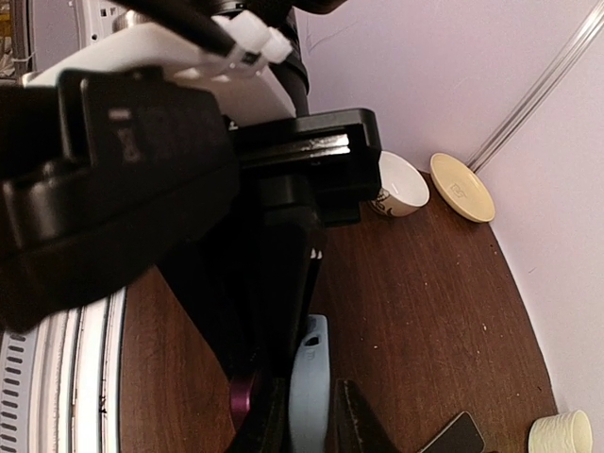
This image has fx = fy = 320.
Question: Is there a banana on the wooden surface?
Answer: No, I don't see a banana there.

Question: How far back from the lens is the spot at x=387, y=36?
Answer: 18.6 inches

Question: Compared with the spot at x=359, y=165, is the spot at x=429, y=218 farther from the camera? Yes or no?
Answer: yes

Question: At what distance from the camera does the point at x=310, y=377 appear?
Answer: 3.3 inches

Question: Using depth, how far is the point at x=310, y=377 from the spot at x=497, y=292?
Answer: 23.3 inches

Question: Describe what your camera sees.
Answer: A black gripper holds a light blue-grey object above a dark wooden surface, with a white bowl, a cream plate, a dark flat object and a cream ribbed cup around it.

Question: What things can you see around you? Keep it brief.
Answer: Bowl, plate, ribbed cup, dark flat object, light blue-grey object, black gripper.

